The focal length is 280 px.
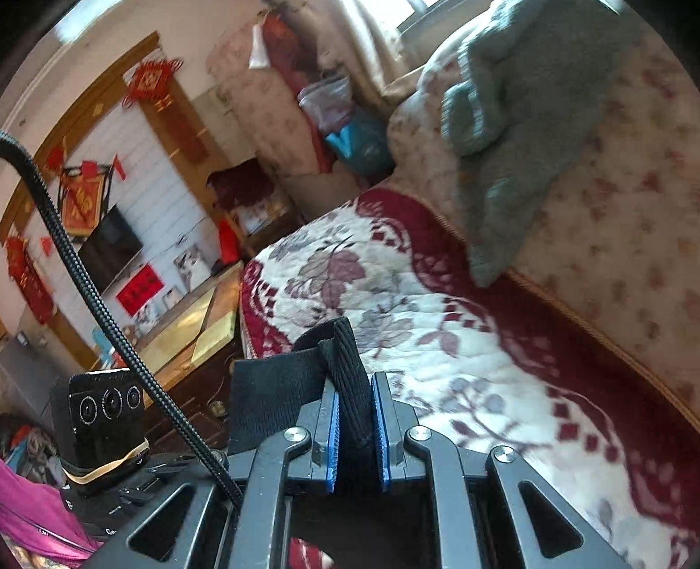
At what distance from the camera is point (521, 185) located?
0.319 meters

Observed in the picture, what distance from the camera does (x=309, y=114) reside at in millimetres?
805

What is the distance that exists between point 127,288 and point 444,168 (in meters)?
2.278

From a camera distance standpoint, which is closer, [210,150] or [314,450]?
[314,450]

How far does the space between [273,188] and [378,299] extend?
1144 millimetres

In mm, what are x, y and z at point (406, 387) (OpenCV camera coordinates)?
(74, 132, 335)

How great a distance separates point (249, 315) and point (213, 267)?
4.807ft

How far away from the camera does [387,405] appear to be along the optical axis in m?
0.089

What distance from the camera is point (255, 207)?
1416 millimetres

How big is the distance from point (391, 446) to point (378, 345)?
376mm

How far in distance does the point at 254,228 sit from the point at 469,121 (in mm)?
1314

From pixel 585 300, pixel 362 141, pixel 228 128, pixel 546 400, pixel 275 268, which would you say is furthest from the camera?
pixel 228 128

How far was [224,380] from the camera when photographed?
786 millimetres

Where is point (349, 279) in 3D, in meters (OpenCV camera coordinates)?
(0.000, -0.010, 0.567)

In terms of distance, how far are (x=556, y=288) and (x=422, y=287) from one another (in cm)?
26.5

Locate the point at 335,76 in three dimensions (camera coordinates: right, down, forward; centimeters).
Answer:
(-5.1, -73.8, 76.3)

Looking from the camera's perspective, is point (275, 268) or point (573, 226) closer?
point (573, 226)

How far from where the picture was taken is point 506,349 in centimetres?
32.1

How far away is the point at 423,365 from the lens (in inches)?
14.17

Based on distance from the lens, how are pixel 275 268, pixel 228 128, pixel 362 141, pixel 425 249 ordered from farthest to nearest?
pixel 228 128
pixel 362 141
pixel 275 268
pixel 425 249

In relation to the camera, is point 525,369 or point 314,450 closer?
point 314,450

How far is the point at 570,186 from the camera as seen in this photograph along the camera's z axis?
0.901 feet

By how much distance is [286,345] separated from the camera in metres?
0.545
